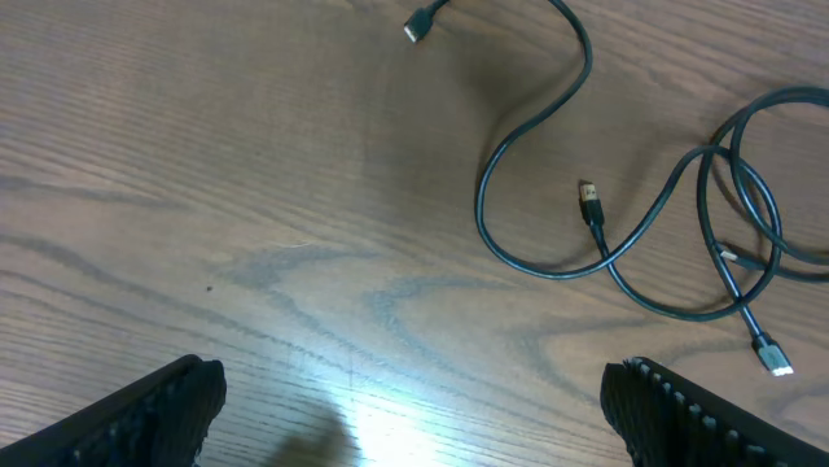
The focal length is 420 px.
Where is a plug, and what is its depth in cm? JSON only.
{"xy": [772, 357], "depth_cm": 31.2}
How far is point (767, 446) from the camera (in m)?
0.06
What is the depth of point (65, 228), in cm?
30.9
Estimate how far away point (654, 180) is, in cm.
32.9
